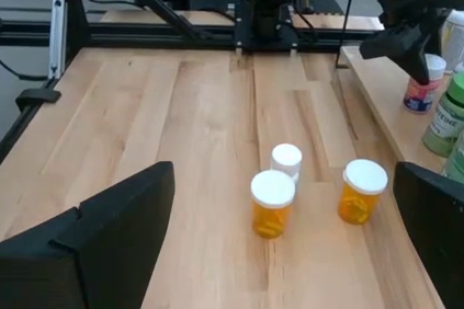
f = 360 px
What's the actual width across the white-capped orange medicine bottle located at (363, 173)?
Answer: 0.039 meters
If I'm looking through this camera, how far away is the white-capped orange medicine bottle located at (363, 173)?
Answer: 0.385 meters
Give me a length estimate for the white-capped orange medicine bottle located at (363, 173).
Answer: 0.075 meters
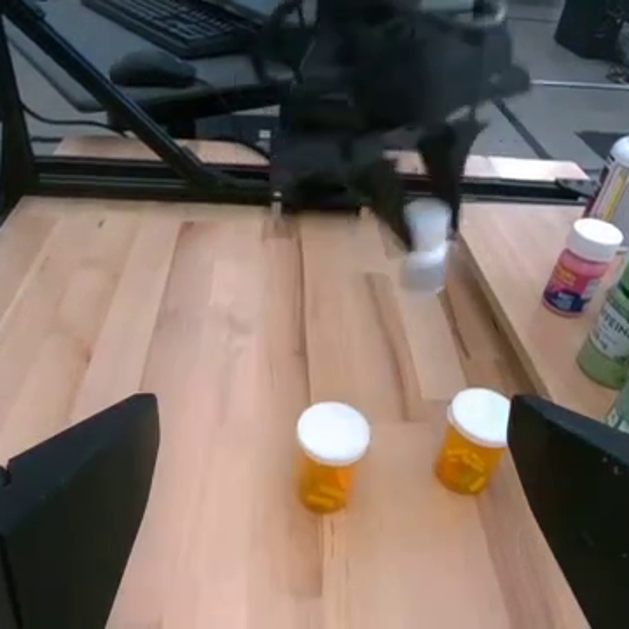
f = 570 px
If I'm looking through this camera, how far away is the pink bottle located at (584, 261)?
Answer: 0.464 meters
Give me a length estimate for the pink bottle located at (584, 261).
Answer: 0.085 meters
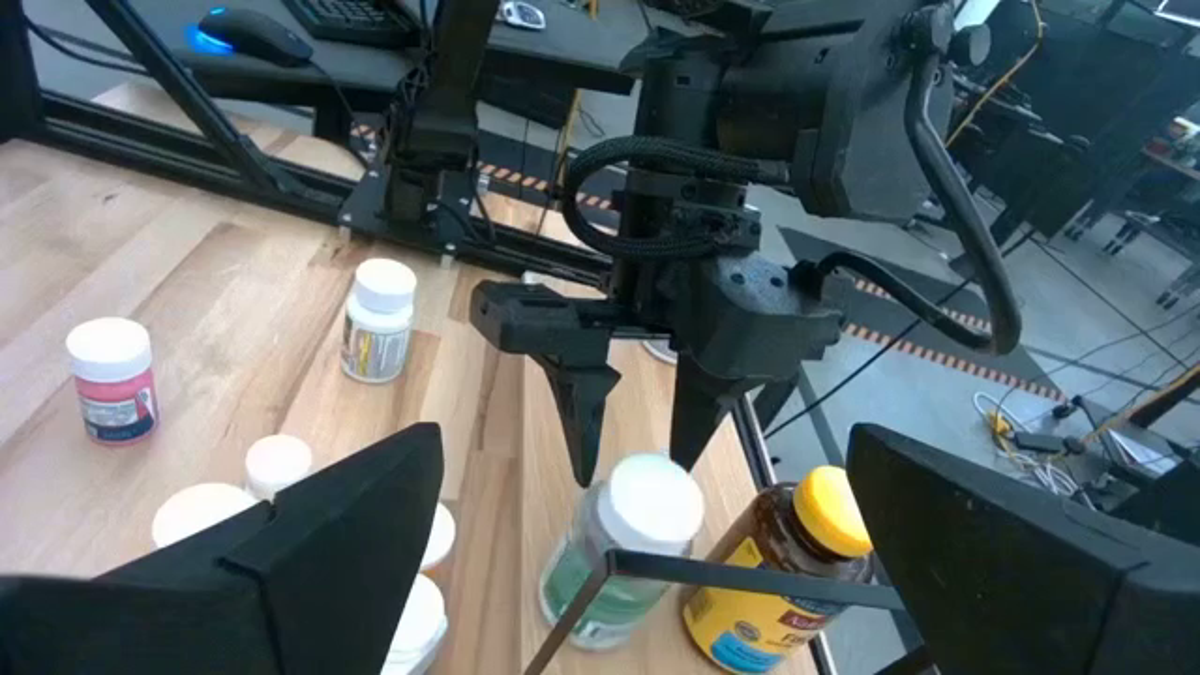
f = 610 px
If I'm looking through this camera, how far away is the white bottle located at (377, 329)?
Answer: 0.470 meters
Give me a length estimate for the white bottle located at (377, 329).
Answer: 0.101 meters
